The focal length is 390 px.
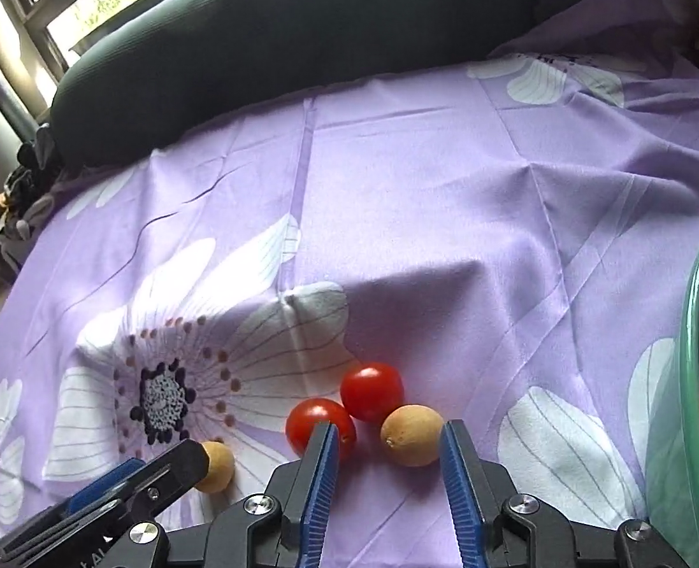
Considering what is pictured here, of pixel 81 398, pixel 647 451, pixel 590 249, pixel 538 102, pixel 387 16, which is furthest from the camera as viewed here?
pixel 387 16

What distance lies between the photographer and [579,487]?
105 millimetres

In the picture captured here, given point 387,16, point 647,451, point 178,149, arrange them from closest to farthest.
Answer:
point 647,451 → point 387,16 → point 178,149

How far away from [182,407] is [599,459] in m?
0.205

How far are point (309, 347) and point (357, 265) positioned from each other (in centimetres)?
4.7

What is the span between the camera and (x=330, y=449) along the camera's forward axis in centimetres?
10.1

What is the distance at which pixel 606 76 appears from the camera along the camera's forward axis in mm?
281

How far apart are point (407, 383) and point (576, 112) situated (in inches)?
10.51

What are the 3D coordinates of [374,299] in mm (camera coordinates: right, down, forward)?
(12, 7, 185)

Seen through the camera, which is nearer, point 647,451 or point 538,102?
point 647,451

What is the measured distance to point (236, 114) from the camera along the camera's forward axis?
0.453m

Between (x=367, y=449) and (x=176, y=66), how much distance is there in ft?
1.736

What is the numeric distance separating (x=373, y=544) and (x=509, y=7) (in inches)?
21.41

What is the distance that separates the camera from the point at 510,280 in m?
0.169

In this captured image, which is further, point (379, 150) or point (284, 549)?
point (379, 150)

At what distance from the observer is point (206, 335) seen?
20.4 cm

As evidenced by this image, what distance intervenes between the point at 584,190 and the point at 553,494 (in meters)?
0.179

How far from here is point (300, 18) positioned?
40.1cm

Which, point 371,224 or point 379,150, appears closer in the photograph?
point 371,224

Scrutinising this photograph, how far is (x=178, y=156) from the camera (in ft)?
1.405

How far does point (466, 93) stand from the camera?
0.331 metres

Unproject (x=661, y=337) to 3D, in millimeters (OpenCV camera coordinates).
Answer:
(153, 22, 148)

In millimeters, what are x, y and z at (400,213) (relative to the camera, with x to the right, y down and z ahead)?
(31, -44, 240)
